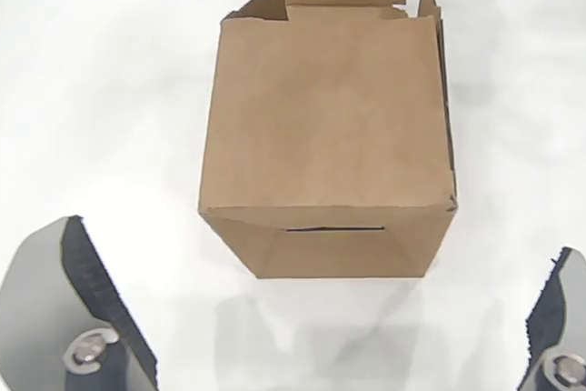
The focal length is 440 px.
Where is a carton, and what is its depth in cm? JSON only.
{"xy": [330, 126], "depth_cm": 14.2}
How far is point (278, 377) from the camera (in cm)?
19.0
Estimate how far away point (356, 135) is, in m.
0.141
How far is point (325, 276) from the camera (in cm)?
20.4
